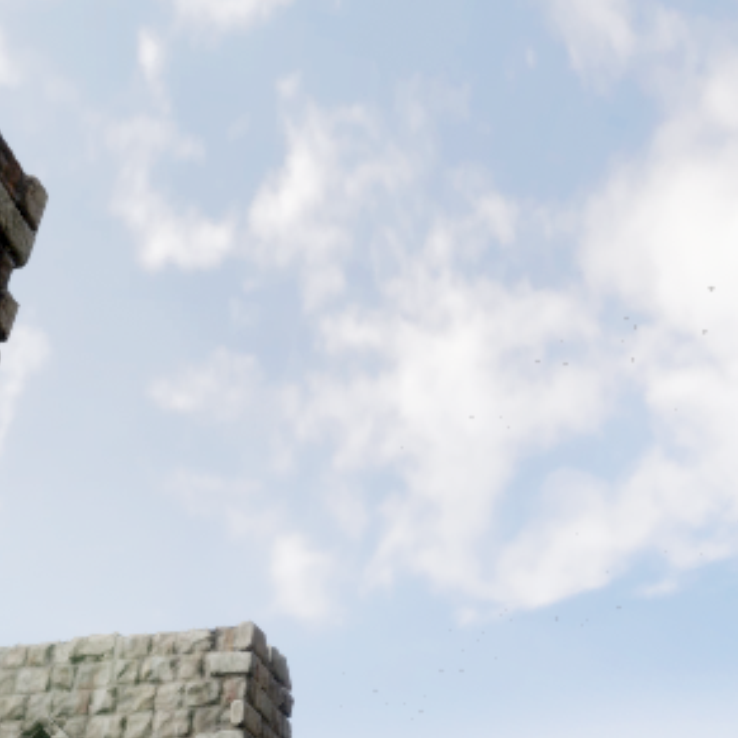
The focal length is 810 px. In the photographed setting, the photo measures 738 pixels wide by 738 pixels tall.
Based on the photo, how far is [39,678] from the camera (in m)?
11.5

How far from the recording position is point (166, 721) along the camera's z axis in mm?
10623

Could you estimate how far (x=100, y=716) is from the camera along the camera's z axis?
35.6 feet

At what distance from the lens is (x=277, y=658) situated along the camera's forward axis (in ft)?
39.6

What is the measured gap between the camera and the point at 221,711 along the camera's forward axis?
1056cm

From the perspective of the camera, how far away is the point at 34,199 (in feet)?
20.9

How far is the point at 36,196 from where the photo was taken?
6416 millimetres

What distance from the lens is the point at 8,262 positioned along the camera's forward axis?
19.5 ft

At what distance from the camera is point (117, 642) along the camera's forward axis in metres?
11.6
